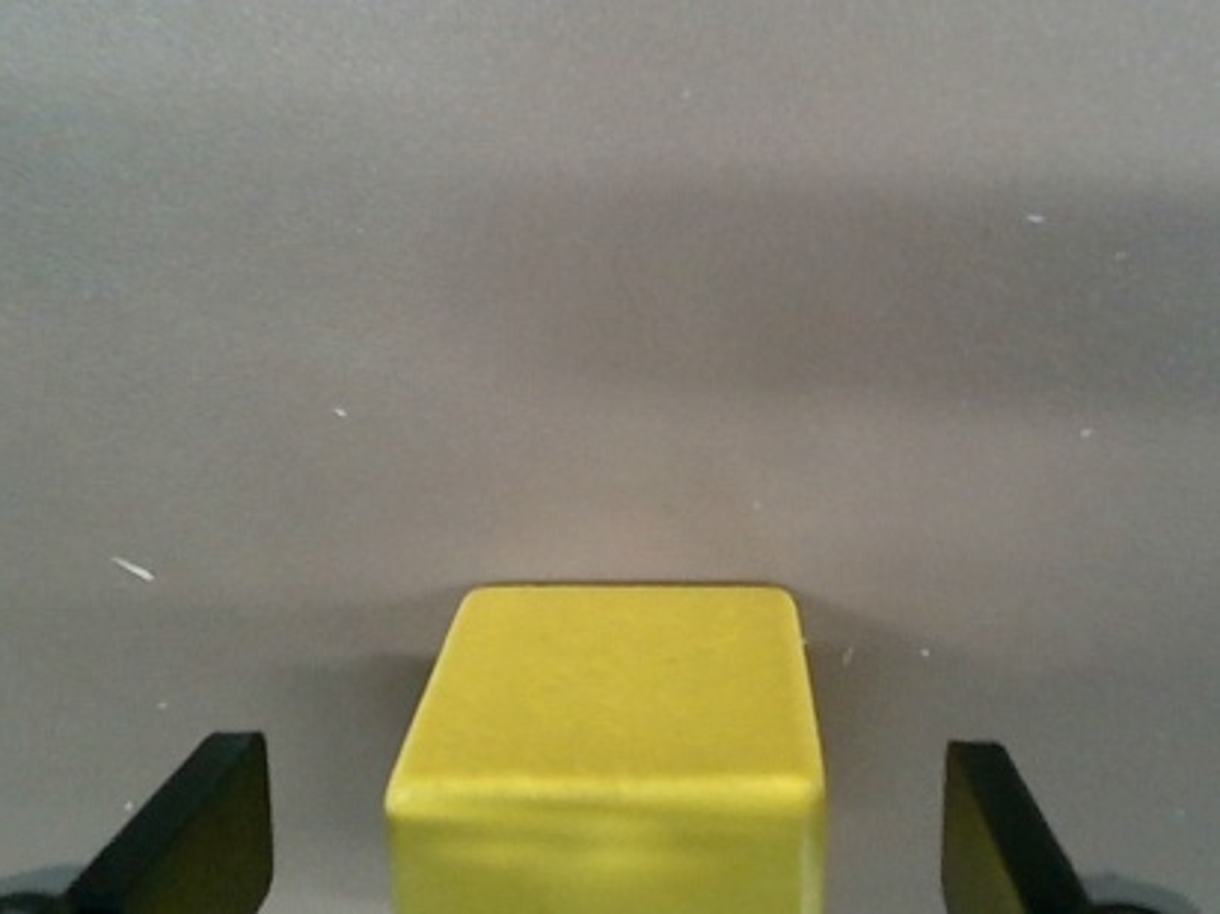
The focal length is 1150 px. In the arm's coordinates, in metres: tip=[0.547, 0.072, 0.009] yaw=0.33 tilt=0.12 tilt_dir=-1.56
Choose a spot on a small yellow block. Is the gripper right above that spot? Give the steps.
Small yellow block: pixel (610, 826)
Spot straight below the gripper: (617, 769)
Gap right in the picture ≈ 0.003 m
Gap up in the picture ≈ 0.015 m, after correcting for the viewing angle (in raw pixels, the point is below the landing spot)
Picture right, in the arm's axes = (cos(yaw), sin(yaw)) = (cos(0.33), sin(0.33)) = (0.946, 0.324)
Picture up, in the arm's axes = (-sin(yaw), cos(yaw)) = (-0.324, 0.946)
Move = gap right × picture right + gap up × picture up = 0.003 × (0.946, 0.324) + 0.015 × (-0.324, 0.946) = (-0.002, 0.015) m
Target = tip + move = (0.547, 0.072) + (-0.002, 0.015) = (0.545, 0.087) m
Distance to move = √((-0.002)² + 0.015²) = 0.015 m
Lined up (within 0.02 m)? 0.015 < 0.02, so yes
